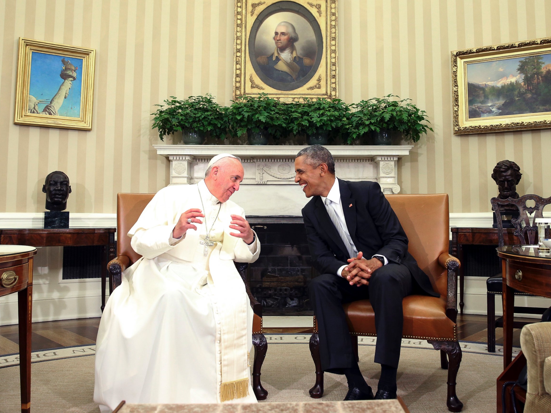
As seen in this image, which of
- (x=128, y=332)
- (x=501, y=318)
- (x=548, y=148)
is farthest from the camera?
(x=548, y=148)

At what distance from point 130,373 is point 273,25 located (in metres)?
4.13

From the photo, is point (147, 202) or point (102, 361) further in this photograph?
point (147, 202)

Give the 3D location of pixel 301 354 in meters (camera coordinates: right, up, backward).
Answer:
(0.20, -1.11, -3.17)

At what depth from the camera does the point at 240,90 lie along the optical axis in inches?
190

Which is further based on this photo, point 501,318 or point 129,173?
point 129,173

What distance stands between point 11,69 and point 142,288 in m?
3.54

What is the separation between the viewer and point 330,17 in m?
4.88

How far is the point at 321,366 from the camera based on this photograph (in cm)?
231

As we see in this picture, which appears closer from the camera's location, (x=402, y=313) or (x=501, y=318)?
(x=402, y=313)

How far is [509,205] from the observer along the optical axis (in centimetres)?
410

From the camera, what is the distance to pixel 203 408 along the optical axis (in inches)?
51.2

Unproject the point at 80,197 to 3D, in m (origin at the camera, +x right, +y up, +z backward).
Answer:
(-2.11, 0.10, -4.67)

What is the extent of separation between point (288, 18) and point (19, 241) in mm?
3642

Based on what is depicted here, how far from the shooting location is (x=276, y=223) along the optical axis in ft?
14.3

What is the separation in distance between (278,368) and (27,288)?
1608 mm

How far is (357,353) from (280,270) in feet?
5.86

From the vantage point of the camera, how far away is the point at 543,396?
145 centimetres

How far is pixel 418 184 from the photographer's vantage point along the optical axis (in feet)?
15.6

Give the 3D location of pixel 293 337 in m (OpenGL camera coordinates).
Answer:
(0.16, -1.13, -3.66)

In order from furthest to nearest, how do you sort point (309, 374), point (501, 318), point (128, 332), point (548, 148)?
point (548, 148) → point (501, 318) → point (309, 374) → point (128, 332)

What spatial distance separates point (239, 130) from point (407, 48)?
222 centimetres

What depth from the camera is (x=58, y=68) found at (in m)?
4.65
